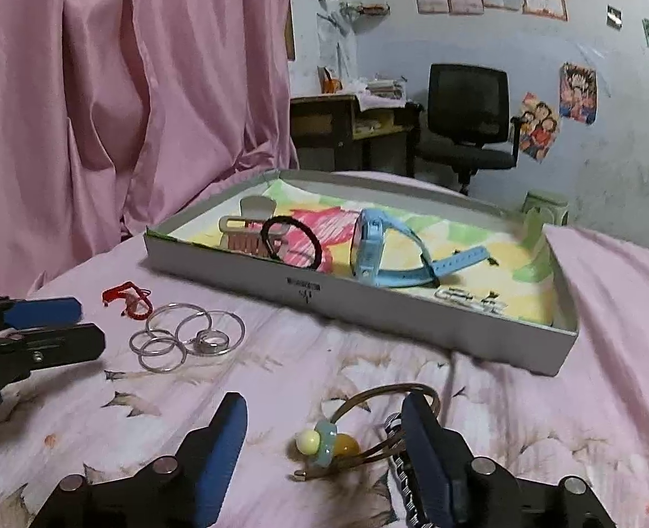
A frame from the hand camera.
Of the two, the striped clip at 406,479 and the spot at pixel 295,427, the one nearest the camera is the striped clip at 406,479.
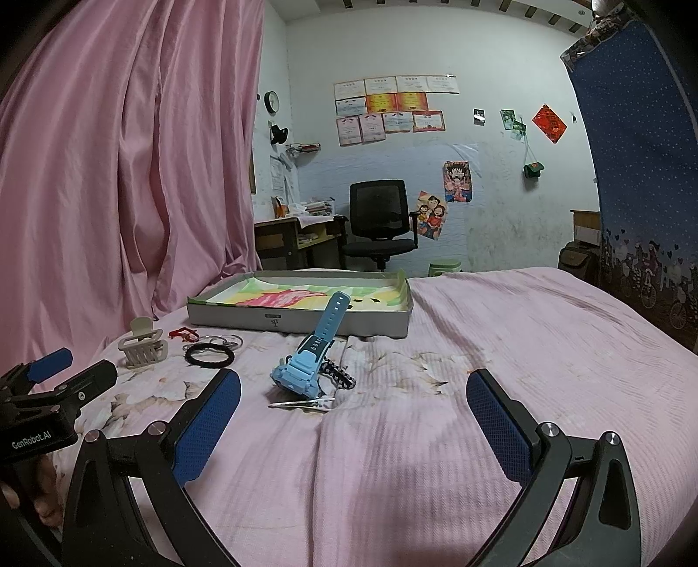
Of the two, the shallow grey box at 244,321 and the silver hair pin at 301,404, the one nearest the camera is the silver hair pin.
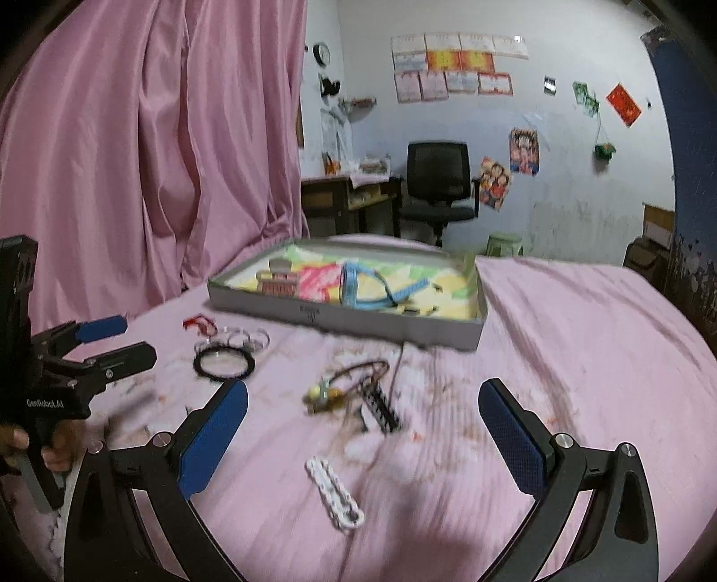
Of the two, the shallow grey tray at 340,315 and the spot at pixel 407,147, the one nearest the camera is the shallow grey tray at 340,315.
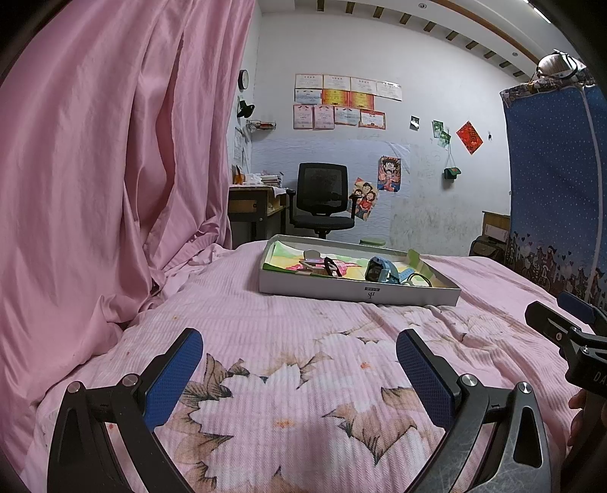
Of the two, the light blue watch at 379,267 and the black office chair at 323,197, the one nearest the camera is the light blue watch.
